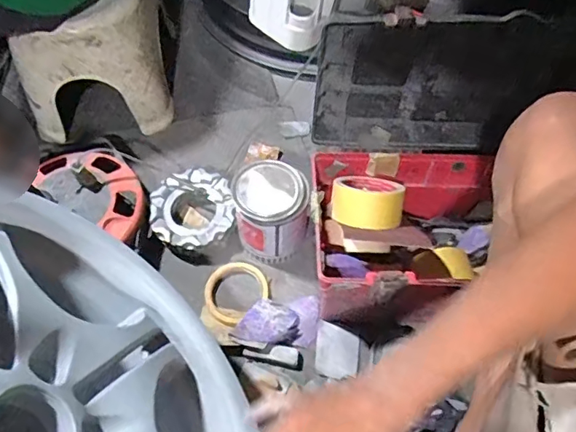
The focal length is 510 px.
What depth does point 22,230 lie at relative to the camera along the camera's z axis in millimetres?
510

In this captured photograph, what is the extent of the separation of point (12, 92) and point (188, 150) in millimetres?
357

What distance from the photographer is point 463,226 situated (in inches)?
31.53

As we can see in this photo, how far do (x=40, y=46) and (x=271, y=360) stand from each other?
553 mm

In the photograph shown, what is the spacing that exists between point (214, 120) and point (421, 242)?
440mm

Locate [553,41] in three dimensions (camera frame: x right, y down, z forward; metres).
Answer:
(0.278, -0.183, 0.543)

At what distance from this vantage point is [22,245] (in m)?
0.517

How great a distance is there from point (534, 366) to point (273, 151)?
51.8 cm

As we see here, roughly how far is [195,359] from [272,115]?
48.6 centimetres

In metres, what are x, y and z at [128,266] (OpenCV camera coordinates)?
(-0.178, 0.056, 0.568)

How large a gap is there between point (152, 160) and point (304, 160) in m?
0.257

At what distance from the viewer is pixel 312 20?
56.9cm

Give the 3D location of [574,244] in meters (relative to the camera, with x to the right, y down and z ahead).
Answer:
(0.196, 0.019, 0.358)

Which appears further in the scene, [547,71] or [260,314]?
[260,314]

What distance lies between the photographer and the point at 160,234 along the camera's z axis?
748 mm

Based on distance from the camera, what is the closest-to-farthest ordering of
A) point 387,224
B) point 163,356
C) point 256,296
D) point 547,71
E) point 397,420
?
point 397,420 < point 163,356 < point 547,71 < point 387,224 < point 256,296

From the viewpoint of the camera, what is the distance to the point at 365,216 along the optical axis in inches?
26.00

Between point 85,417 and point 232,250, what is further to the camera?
point 232,250

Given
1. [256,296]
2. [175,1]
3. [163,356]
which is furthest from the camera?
[175,1]

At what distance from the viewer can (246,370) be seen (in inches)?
27.21

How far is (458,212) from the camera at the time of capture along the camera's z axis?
0.786m

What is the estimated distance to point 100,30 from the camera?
2.344ft

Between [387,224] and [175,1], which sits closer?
[387,224]
